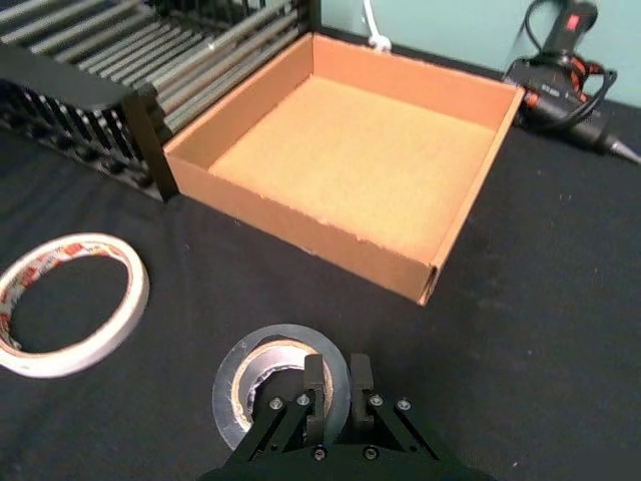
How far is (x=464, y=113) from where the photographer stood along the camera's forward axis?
34.7 centimetres

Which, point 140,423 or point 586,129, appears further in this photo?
point 586,129

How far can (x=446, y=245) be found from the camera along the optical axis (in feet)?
0.701

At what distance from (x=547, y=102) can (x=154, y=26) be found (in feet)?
1.374

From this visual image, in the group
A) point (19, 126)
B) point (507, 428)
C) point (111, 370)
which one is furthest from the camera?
point (19, 126)

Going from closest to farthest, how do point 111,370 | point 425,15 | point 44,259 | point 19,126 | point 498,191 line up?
1. point 111,370
2. point 44,259
3. point 498,191
4. point 19,126
5. point 425,15

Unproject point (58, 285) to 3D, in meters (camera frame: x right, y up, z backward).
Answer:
(-0.168, -0.025, -0.248)

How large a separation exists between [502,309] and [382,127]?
0.612ft

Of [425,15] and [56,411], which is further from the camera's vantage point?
[425,15]

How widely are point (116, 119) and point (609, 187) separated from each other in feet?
1.180

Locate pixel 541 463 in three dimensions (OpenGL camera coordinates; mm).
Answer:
(102, -102, -183)

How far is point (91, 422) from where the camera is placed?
0.648 feet

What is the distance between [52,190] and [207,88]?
5.71 inches

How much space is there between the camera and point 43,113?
1.024ft

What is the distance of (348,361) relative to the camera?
21.5 cm

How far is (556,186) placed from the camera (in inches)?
11.73

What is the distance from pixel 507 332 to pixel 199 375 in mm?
173

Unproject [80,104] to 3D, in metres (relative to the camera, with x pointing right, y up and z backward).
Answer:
(-0.136, 0.080, -0.220)

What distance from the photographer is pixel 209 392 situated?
0.206 m

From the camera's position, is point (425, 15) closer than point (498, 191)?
No

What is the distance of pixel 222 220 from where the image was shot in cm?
28.0

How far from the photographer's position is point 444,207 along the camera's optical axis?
28.3 centimetres

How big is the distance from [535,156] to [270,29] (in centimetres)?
24.4
